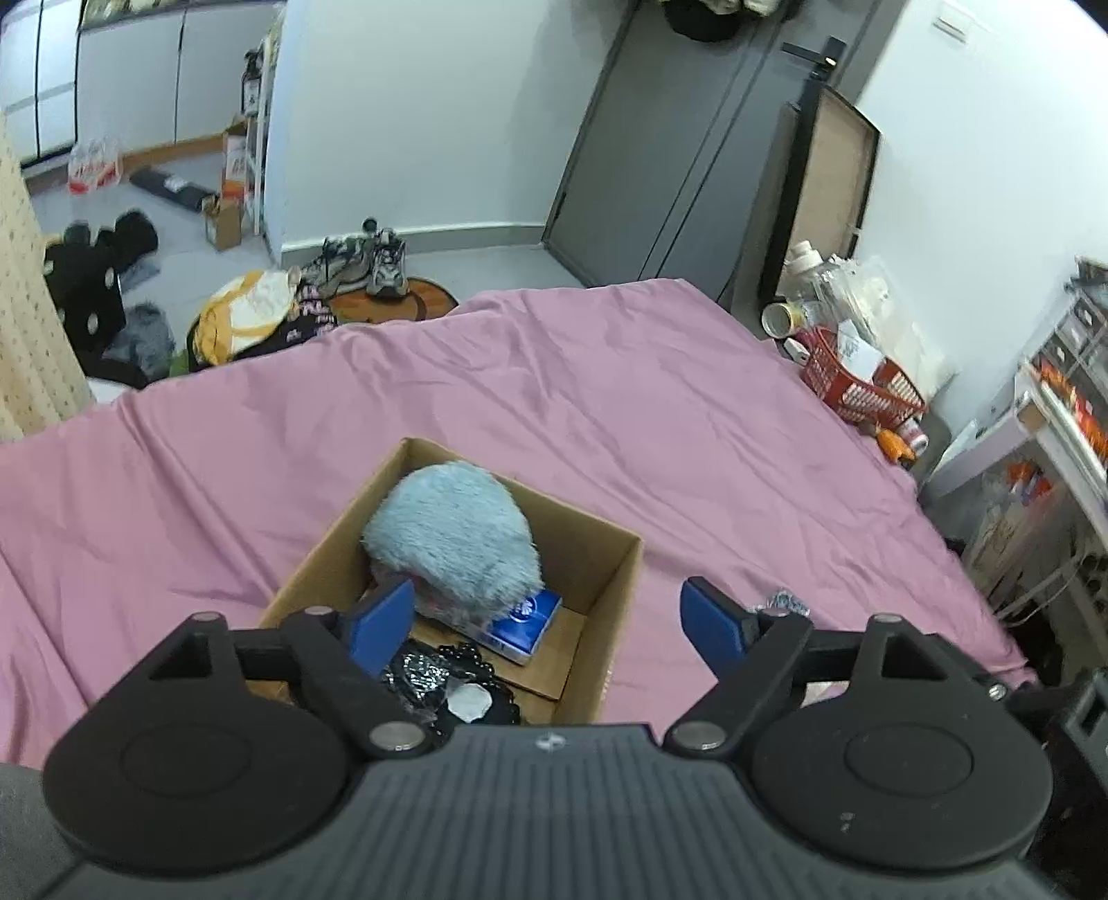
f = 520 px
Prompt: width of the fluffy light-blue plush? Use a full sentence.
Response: The physical width of the fluffy light-blue plush comes out to 3.6 in.

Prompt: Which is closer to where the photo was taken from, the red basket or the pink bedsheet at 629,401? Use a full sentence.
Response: In this photo, of the red basket and the pink bedsheet, the one closer to the camera is the pink bedsheet.

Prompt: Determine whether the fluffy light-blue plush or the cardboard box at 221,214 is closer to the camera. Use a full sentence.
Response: Looking at the fluffy light-blue plush and the cardboard box at 221,214, the camera sits closer to the fluffy light-blue plush.

